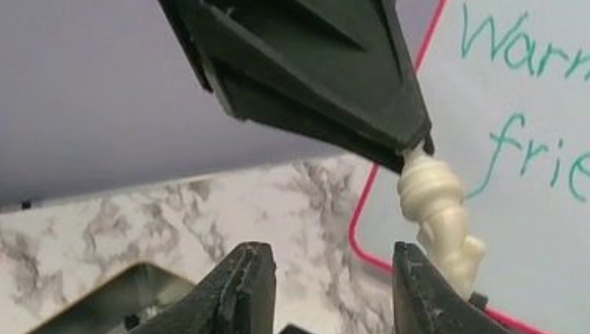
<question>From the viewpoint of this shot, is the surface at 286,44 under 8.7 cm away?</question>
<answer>No</answer>
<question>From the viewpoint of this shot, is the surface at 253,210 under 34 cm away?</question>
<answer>No</answer>
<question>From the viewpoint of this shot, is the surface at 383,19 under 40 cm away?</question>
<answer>Yes</answer>
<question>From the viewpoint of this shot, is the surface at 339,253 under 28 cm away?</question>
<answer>No</answer>
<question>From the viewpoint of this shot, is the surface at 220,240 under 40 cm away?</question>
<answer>No</answer>
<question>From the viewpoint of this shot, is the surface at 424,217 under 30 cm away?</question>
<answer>Yes</answer>
